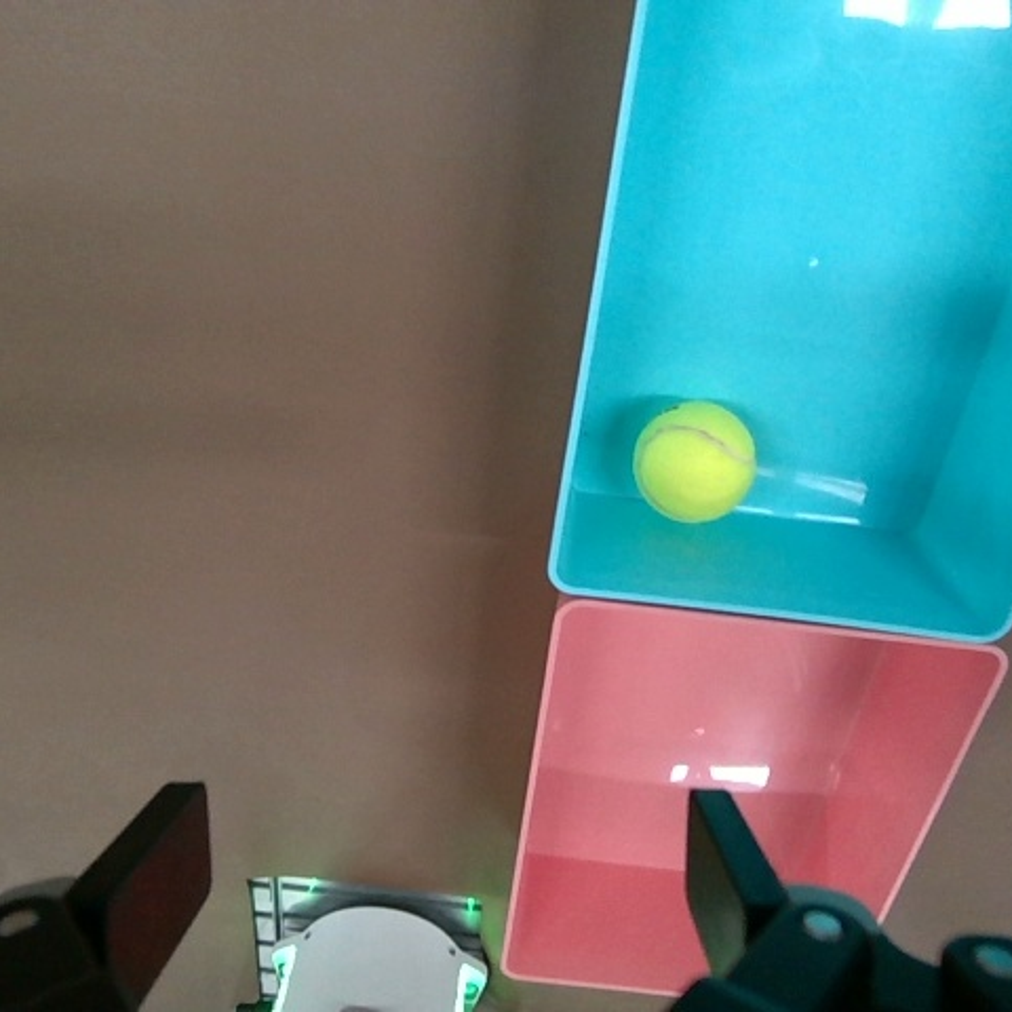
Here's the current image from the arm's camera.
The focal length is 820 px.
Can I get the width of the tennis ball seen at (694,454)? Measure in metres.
0.064 m

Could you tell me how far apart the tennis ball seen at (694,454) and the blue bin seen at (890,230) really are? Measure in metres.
0.156 m

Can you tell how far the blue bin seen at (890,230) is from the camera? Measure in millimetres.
425 mm

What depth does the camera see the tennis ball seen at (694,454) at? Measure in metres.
0.425 m

